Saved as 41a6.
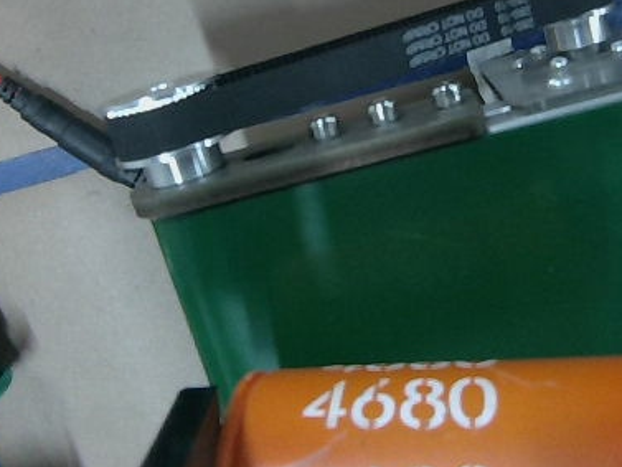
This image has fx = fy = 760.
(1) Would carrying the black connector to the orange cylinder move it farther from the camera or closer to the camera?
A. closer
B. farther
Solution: A.
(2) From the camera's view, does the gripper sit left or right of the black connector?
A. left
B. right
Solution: B.
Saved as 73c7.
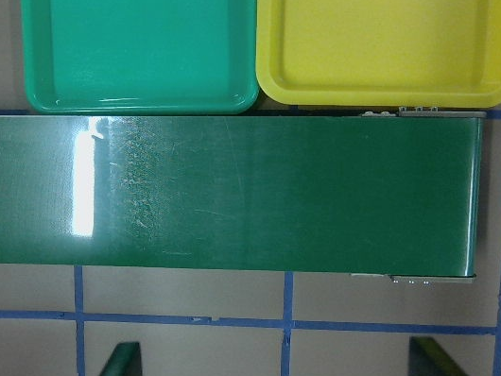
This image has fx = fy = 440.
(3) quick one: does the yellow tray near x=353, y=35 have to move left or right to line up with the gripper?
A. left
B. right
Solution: A.
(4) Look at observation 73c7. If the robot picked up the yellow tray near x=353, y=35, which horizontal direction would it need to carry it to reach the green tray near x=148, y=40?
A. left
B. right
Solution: A.
